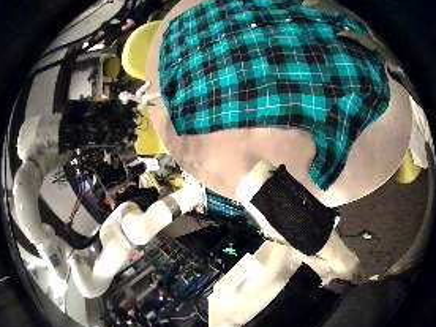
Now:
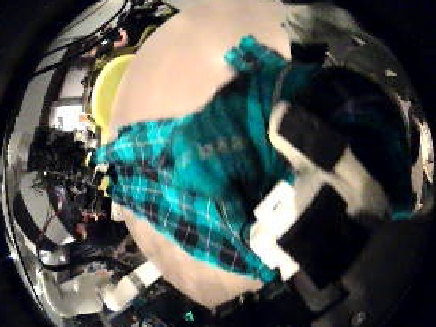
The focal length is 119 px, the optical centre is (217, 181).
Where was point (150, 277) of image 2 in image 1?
[190, 200]
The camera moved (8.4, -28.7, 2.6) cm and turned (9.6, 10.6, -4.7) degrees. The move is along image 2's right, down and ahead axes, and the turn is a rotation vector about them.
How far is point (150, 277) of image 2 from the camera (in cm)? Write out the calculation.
In image 1: (190, 200)
Lens distortion: too large to triangulate
Depth by eye ≈ 38.5 cm
